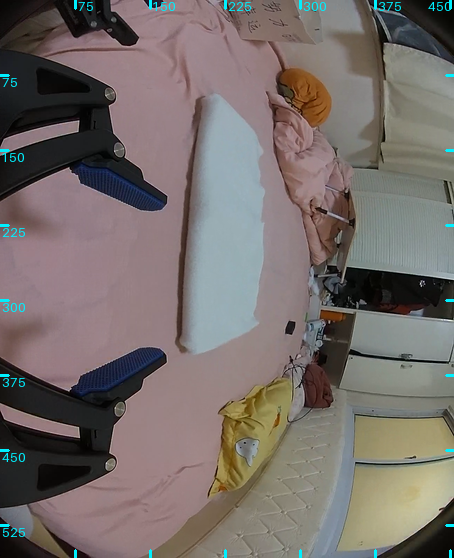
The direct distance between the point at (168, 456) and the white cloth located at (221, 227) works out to 47.4cm.
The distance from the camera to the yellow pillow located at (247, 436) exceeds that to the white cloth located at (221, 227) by 11.7cm.
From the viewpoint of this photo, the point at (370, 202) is 137.9cm away.
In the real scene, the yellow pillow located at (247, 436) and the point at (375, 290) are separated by 156.1cm, point to point.
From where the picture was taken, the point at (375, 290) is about 142.7cm away.
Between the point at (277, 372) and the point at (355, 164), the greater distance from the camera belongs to the point at (355, 164).
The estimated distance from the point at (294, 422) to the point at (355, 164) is 207.9cm.
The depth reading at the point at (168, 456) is 32.1cm.
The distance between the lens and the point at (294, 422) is 99.0cm.
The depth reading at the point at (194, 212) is 32.6cm.
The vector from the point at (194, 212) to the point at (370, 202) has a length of 174.4cm.
